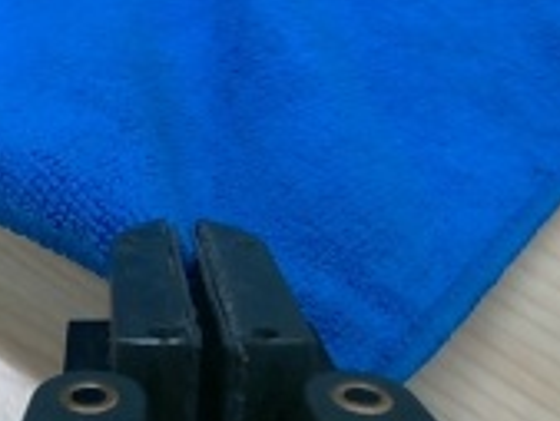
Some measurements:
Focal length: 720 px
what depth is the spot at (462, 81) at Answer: Looking through the camera, the spot at (462, 81) is about 20.6 centimetres away.
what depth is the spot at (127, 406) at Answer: Looking through the camera, the spot at (127, 406) is about 6.7 centimetres away.
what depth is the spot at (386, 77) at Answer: Looking through the camera, the spot at (386, 77) is about 20.0 centimetres away.
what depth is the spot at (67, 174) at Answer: Looking through the camera, the spot at (67, 174) is about 14.5 centimetres away.
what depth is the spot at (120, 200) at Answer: Looking through the camera, the spot at (120, 200) is about 14.4 centimetres away.
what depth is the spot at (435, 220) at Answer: Looking through the camera, the spot at (435, 220) is about 17.5 centimetres away.
